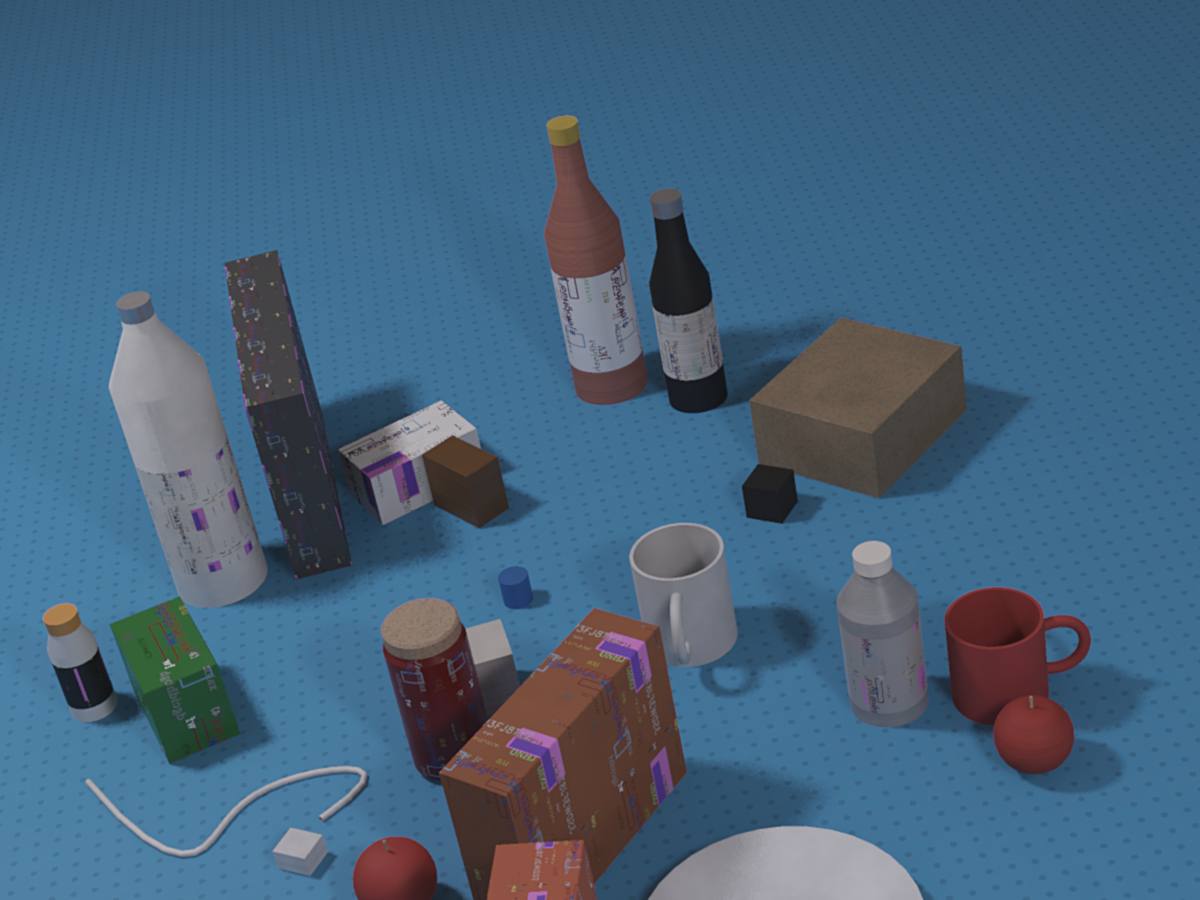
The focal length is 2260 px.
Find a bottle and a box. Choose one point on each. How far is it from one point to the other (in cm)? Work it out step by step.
Bottle: at (78, 665), depth ≈ 197.4 cm
Box: at (859, 406), depth ≈ 209.0 cm
Offset across the image ≈ 73.3 cm
Depth offset = 209.0 − 197.4 = 11.6 cm
Total distance = √(offset across the image² + depth offset²) = √(73.3² + 11.6²) = 74.2 cm
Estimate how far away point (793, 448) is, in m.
2.13
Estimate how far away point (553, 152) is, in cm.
217.6
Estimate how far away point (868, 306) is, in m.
2.38
